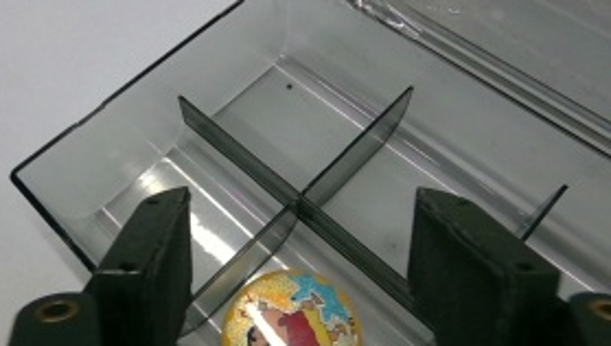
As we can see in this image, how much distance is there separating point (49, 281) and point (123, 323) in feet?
0.387

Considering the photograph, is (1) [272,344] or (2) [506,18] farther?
(2) [506,18]

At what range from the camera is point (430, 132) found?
18.6 centimetres

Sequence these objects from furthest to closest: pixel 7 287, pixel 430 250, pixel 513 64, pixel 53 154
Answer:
1. pixel 513 64
2. pixel 7 287
3. pixel 53 154
4. pixel 430 250

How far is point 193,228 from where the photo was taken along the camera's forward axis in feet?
0.563

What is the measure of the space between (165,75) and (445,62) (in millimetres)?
91

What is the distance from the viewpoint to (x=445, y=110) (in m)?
0.173

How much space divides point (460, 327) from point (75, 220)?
0.145 meters

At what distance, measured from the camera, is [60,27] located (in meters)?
0.224

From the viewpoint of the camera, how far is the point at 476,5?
22.6 centimetres

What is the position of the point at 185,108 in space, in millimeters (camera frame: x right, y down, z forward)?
(-45, -24, 174)

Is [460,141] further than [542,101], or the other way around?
[460,141]

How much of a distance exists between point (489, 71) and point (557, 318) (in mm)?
99

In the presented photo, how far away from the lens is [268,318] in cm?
14.8

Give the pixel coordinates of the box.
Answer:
(235,139)

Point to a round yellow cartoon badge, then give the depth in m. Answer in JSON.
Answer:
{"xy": [294, 338], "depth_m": 0.145}

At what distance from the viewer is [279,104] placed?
199 millimetres

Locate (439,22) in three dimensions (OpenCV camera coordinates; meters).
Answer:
(0.044, -0.050, 0.165)

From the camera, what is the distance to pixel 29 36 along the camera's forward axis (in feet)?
0.725
